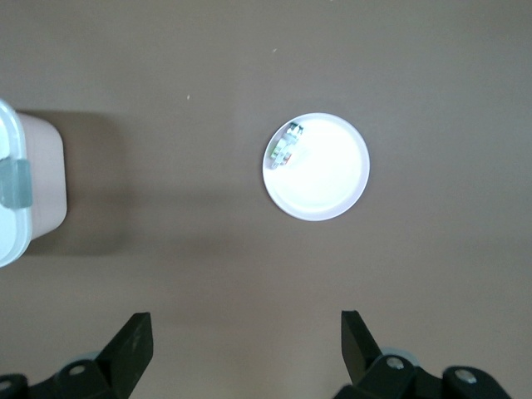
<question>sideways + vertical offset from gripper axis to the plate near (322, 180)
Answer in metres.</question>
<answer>Right 0.111 metres and up 0.047 metres.</answer>
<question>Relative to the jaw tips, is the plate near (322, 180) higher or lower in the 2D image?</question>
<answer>Higher.</answer>
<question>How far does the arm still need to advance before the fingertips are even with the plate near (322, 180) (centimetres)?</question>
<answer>Around 41.8 centimetres.</answer>
